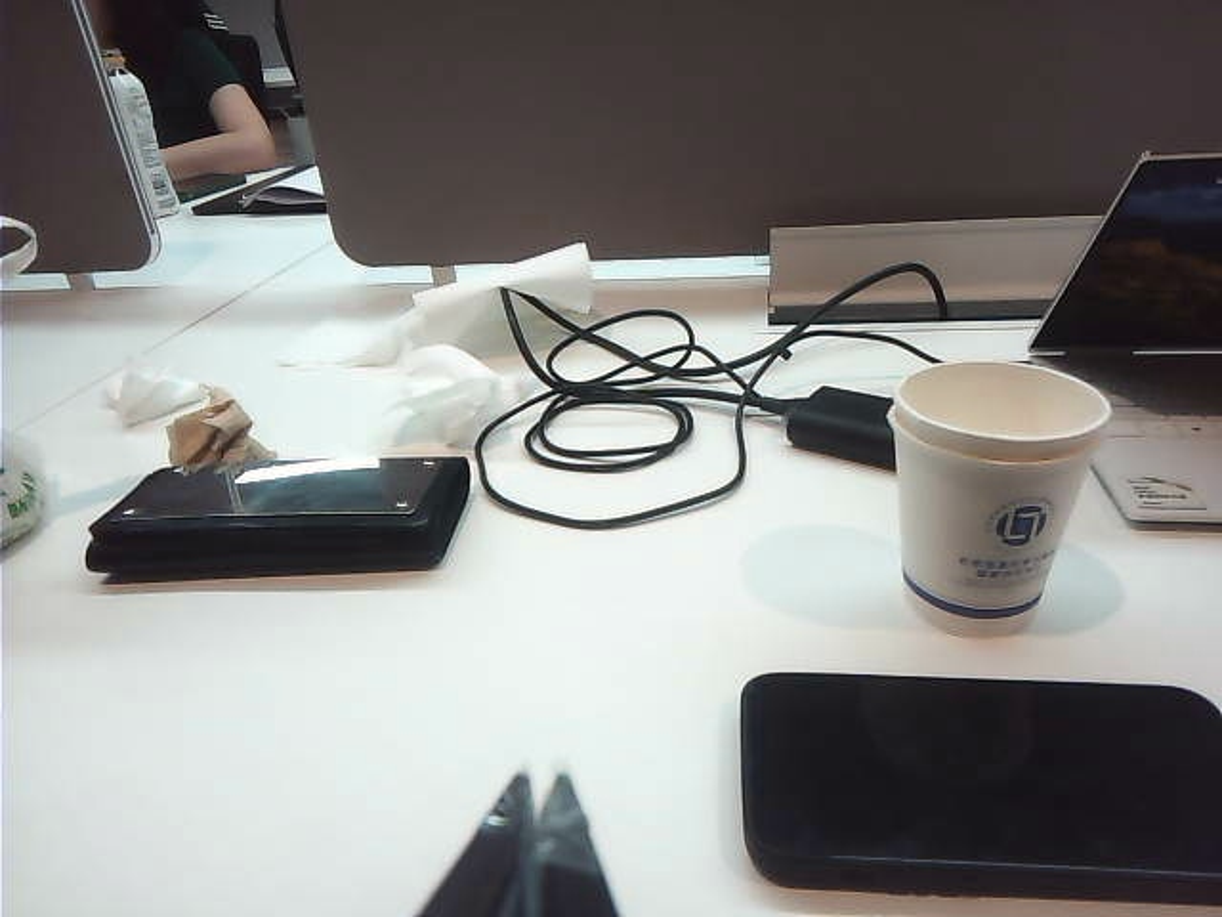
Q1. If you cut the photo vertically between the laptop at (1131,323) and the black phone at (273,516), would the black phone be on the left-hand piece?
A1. yes

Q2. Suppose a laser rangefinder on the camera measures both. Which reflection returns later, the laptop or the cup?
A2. the laptop

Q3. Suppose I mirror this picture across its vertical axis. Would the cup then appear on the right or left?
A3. left

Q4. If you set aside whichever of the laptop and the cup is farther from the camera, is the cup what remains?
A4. yes

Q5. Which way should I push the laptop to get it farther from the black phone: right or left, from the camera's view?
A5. right

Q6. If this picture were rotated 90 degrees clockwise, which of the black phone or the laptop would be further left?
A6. the black phone

